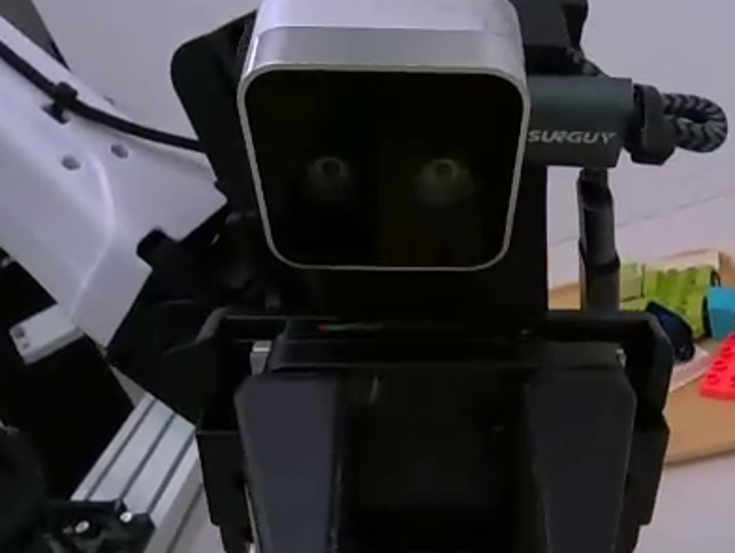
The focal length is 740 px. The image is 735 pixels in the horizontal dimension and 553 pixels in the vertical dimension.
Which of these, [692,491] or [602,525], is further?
[692,491]

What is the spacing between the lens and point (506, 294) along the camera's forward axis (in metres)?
0.157

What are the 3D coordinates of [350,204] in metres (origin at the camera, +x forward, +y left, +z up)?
(0.130, 0.003, 0.012)

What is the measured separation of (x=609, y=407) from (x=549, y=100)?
0.183 feet

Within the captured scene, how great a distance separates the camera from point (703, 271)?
1.951 ft

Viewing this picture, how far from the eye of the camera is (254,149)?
0.123m

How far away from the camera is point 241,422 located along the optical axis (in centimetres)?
13.2

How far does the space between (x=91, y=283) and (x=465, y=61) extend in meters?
0.181

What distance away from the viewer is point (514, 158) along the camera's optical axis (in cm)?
12.1

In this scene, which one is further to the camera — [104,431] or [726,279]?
[104,431]

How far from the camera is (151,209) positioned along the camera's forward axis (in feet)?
0.842

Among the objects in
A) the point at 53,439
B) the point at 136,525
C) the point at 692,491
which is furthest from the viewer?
the point at 53,439

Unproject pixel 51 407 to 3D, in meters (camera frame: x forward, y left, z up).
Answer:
(1.234, 0.511, -0.214)

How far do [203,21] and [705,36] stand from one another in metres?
0.491

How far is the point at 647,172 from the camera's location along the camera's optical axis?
0.770 metres

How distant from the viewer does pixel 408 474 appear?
6.01 inches

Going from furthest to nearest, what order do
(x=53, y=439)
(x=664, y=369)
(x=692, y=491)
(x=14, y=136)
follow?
(x=53, y=439) → (x=692, y=491) → (x=14, y=136) → (x=664, y=369)

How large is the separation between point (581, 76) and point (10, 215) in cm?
20.5

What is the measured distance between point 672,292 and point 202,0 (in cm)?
51.9

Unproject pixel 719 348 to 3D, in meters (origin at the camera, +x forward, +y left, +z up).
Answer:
(0.527, -0.263, -0.053)

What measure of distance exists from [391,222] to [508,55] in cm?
3.6

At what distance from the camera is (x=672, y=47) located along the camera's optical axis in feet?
2.342

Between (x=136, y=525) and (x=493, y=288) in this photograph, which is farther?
(x=136, y=525)
